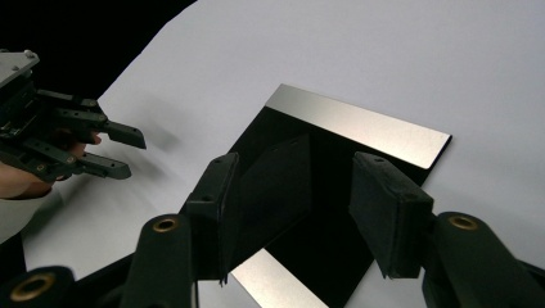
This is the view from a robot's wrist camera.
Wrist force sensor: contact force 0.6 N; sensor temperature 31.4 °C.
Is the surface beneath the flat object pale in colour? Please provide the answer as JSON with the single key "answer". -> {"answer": "yes"}
Can you tell how far pixel x=211, y=153 is from the camera in cm? -> 28.1
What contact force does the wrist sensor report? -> The contact force is 0.6 N.
Of pixel x=265, y=64 and pixel x=217, y=286, which is a longer way from the camera? -> pixel x=265, y=64
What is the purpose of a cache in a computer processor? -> A cache stores frequently used data close to the processor so that it can be accessed more quickly than from main memory.
Note to self: check how much farther pixel x=341, y=145 is from the camera than pixel x=390, y=229. Answer in cm. -> 14.1
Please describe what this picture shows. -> The picture shows a flat black object with silver bands at its ends lying on a white surface, with dark gripper jaws in the foreground and another dark gripper at the left.
What's the camera's distance to the spot @ x=328, y=193 in cm? -> 20.0
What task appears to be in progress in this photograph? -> A gripper appears to be positioned to pick up or handle a flat black object with silver ends, while a second gripper is held nearby.
